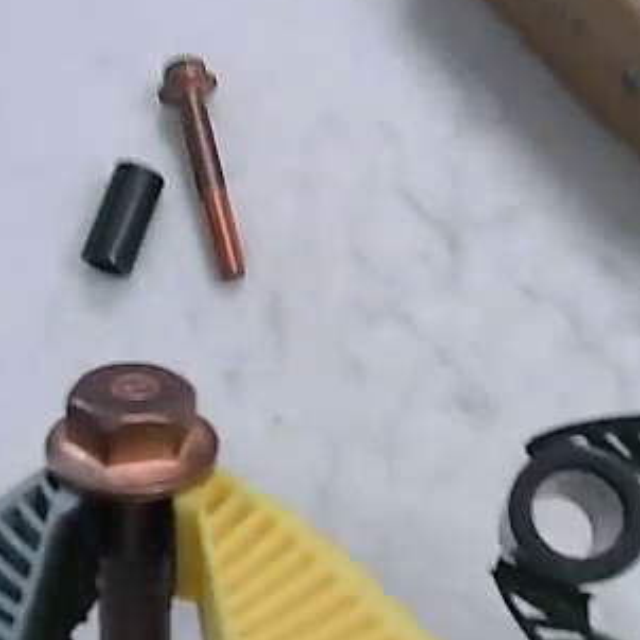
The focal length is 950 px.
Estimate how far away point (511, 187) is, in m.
0.333
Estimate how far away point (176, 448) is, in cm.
11.5
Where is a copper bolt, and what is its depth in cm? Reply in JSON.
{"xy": [187, 81], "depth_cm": 35.6}
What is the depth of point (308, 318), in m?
0.333
